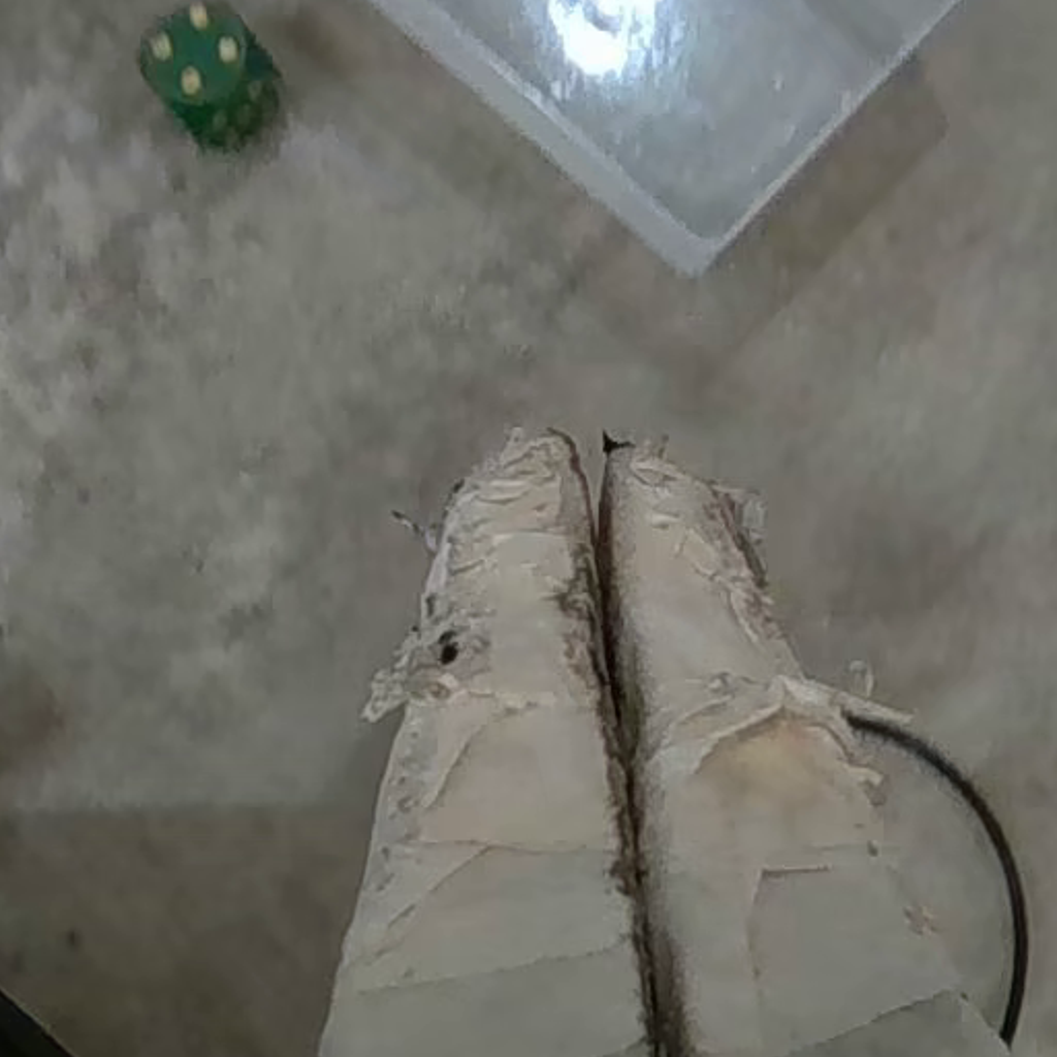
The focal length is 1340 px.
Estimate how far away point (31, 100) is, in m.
0.649
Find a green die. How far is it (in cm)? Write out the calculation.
Pixel: (209, 71)
Edge pixels: (167, 17), (260, 131)
Size in pixels = sqrt((260 - 167)^2 + (131 - 17)^2) = 147 px
Actual size ≈ 6.3 cm
Depth = focal length * actual size / size in pixels = 1340 * 6.3 / 147 = 57.4 cm
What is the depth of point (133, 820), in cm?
61.5
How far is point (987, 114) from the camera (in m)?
0.621
